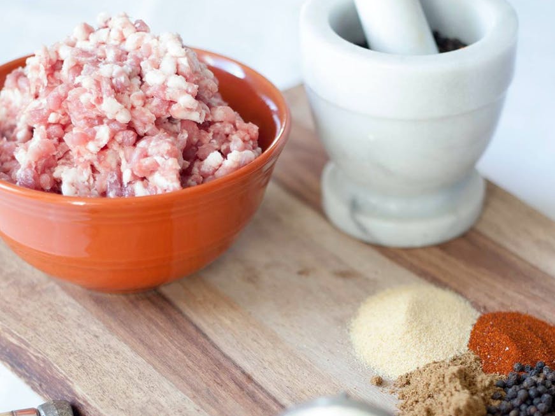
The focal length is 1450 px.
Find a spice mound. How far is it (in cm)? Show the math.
Position in the image: (411, 328)
Edge pixels: (352, 342), (477, 313)
Apparent size = √((477 - 352)² + (342 - 313)²) = 128 px
Physical size ≈ 5.5 cm
Distance = focal length · physical size / apparent size = 1450 · 5.5 / 128 = 62.3 cm
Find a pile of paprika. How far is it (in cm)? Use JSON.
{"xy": [522, 343], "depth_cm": 61.0}
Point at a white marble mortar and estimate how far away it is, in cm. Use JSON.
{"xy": [407, 113], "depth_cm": 62.7}
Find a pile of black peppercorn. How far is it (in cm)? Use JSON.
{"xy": [533, 402], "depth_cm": 57.1}
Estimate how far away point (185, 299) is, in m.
0.643
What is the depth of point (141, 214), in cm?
58.2
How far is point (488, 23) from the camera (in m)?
0.655
